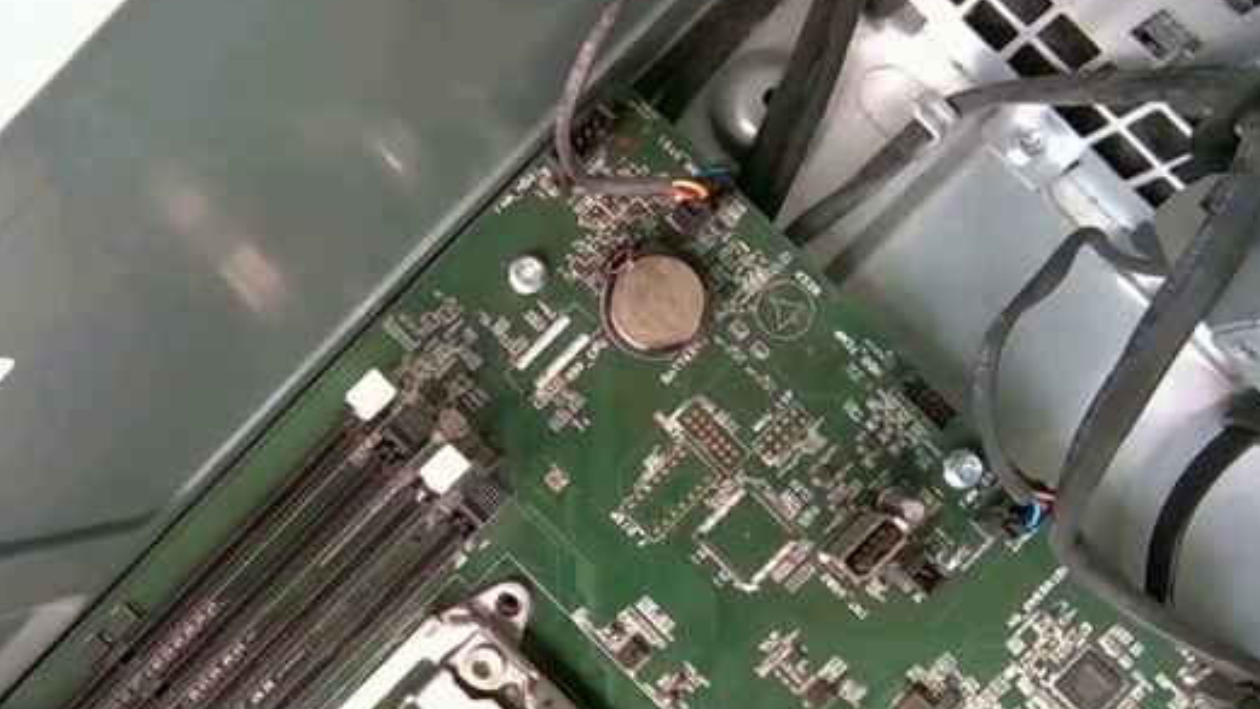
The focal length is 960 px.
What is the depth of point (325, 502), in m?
0.203
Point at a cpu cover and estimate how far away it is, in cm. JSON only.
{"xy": [513, 695], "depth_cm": 19.9}
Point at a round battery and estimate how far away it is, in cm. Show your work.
Position in the image: (654, 301)
Edges: (605, 302), (707, 302)
Apparent span = 707 - 605 = 102 px
Actual span ≈ 2.1 cm
Distance from the camera = focal length × actual span / apparent span = 960 × 2.1 / 102 = 19.8 cm
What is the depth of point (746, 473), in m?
0.203
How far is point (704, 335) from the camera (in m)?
0.204
